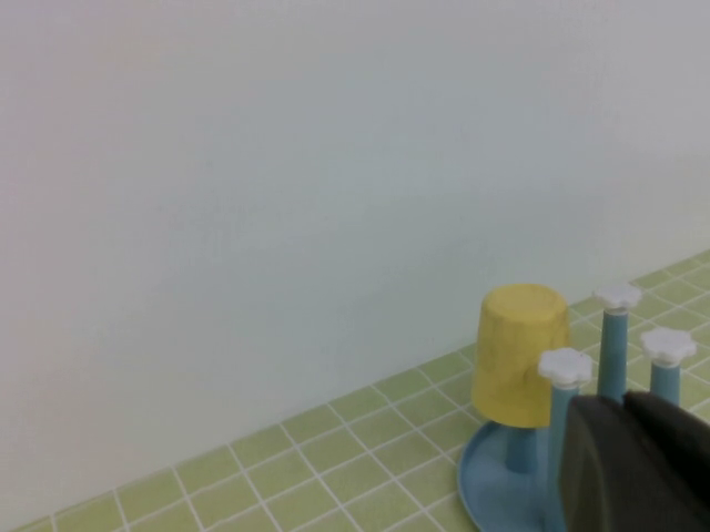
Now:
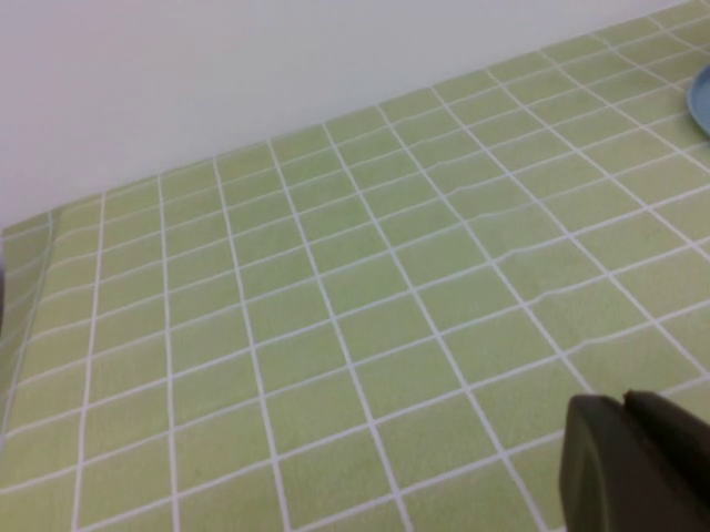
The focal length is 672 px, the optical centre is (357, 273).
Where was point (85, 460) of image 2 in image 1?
out of view
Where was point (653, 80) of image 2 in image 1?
[429, 447]
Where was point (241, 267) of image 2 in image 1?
out of view
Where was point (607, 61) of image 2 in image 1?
[389, 420]
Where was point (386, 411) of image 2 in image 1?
out of view
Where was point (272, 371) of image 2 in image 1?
out of view
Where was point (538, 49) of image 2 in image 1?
[329, 400]
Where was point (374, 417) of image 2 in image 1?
out of view
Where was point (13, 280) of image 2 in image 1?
out of view
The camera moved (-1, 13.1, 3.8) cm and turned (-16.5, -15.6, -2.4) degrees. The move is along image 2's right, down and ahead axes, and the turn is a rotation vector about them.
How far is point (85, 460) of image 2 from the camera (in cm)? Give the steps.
Match in image 1: out of view, so can't triangulate
Depth: about 34.8 cm
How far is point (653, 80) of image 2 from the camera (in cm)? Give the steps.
Match in image 1: (429, 447)
Lens distortion: small
Without the rotation = (429, 447) rotated by (16.5, 15.6, 2.4) degrees = (616, 260)
Disparity in y = 260 - 80 = 180 px
Pixels from centre = 260 - 273 = -13 px
Depth = (focal length * move down - pixels from centre * move ahead) / disparity = (672 * 13.1 - (-13) * 3.8) / 180 = (8803.2 - (-49.4)) / 180 = 8852.6 / 180 = 49.2 cm
